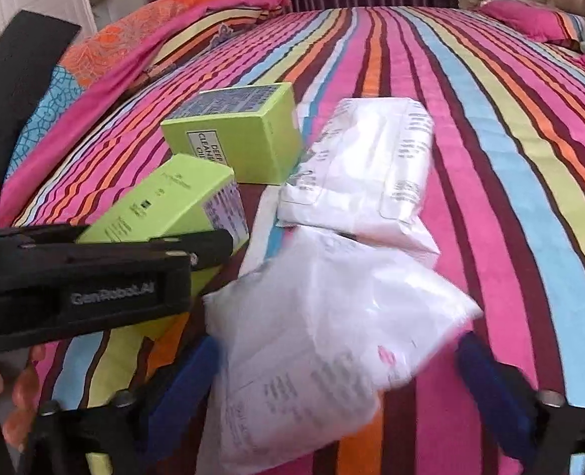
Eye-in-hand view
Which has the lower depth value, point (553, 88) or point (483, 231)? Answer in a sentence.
Point (483, 231) sits closer.
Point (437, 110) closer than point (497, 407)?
no
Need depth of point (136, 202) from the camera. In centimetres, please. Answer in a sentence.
I'd estimate 14.6 cm.
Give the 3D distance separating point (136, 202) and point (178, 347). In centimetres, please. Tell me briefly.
Looks like 7.7 cm.
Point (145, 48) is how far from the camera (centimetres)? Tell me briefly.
51.8 cm.
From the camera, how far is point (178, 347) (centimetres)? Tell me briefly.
Somewhere near 14.2 cm.
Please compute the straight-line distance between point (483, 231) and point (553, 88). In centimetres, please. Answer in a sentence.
That's roughly 33.3 cm.
